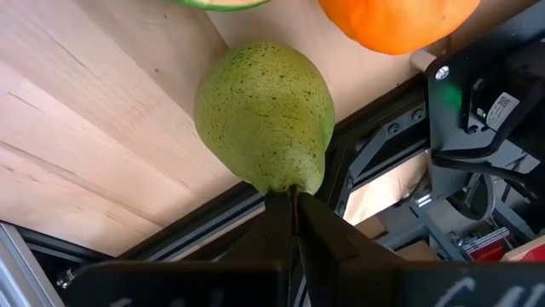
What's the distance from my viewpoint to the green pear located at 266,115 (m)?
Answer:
0.112 m
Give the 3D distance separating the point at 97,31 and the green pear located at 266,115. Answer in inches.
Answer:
3.7 in
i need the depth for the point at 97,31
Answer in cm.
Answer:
13.0 cm
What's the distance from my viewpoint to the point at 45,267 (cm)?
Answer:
21.2 cm
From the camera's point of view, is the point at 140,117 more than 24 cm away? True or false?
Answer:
false
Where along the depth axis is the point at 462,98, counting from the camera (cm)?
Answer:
21.2 cm
